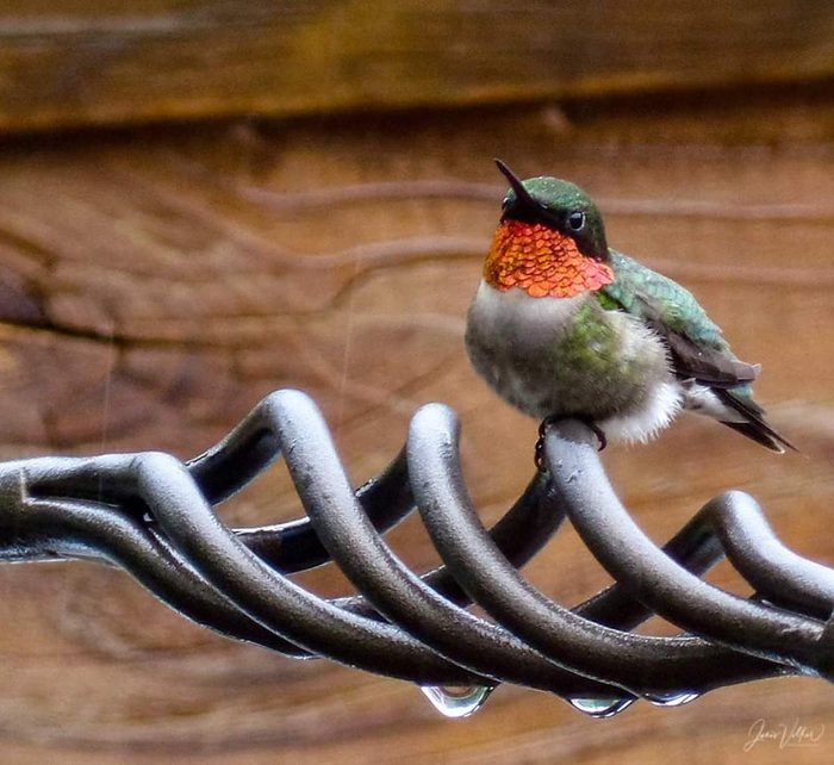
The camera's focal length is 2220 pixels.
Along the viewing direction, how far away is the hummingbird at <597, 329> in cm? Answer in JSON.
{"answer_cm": 37}

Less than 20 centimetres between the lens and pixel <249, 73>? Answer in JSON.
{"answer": false}

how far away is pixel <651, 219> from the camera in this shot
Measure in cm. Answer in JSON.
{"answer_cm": 39}

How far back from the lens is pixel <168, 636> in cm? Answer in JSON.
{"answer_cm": 39}

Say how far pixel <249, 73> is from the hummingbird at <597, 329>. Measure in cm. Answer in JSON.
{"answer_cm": 7}

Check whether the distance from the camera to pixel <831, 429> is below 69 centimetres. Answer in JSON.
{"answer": true}

